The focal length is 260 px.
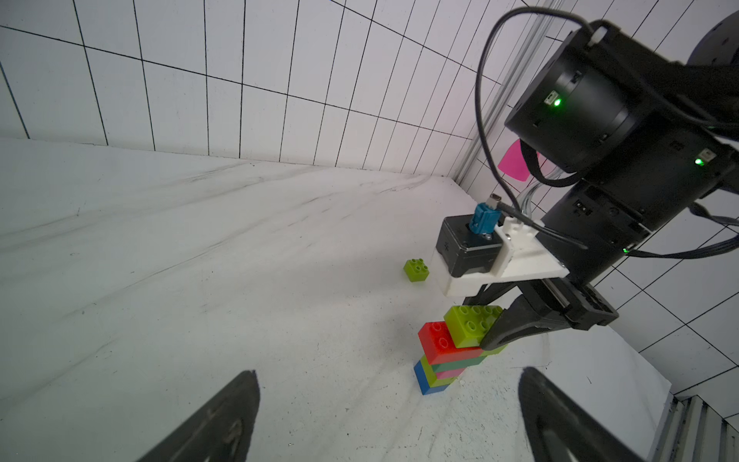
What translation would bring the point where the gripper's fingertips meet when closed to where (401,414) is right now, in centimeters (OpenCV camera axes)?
(2.0, 13.1, 18.1)

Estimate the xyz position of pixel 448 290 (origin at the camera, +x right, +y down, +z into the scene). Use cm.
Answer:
(4.5, 3.7, 17.6)

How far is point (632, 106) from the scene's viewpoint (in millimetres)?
154

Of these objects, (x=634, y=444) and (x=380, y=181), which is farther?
(x=380, y=181)

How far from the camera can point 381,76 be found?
56.9 centimetres

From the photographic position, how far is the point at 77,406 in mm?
192

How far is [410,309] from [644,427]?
396mm

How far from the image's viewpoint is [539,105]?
0.170 m

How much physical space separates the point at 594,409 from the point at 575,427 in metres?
0.454

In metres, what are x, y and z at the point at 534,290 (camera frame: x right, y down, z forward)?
(0.115, 0.041, 0.198)

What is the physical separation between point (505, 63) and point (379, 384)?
799 millimetres

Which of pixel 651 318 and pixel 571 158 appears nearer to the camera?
pixel 571 158

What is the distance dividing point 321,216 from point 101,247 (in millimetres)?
270

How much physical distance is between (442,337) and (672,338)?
593 mm

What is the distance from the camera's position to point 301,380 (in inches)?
10.30

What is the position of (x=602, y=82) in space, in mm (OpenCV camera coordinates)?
(131, -84, 155)

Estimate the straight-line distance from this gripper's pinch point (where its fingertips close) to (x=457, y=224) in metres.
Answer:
0.106

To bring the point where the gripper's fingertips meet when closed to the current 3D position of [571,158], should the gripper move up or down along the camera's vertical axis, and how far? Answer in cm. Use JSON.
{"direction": "up", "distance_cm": 9.8}

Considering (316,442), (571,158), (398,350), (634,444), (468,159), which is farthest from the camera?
(468,159)

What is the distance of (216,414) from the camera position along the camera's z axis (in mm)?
74

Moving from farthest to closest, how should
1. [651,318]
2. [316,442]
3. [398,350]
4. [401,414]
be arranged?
[651,318]
[398,350]
[401,414]
[316,442]

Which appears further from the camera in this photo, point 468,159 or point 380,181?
point 468,159

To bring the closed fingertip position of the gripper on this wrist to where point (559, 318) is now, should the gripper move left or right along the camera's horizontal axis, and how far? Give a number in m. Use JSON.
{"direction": "right", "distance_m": 0.130}

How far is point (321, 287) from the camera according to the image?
353 mm

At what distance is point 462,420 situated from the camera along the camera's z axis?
0.297 metres

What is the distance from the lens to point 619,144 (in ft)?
0.579
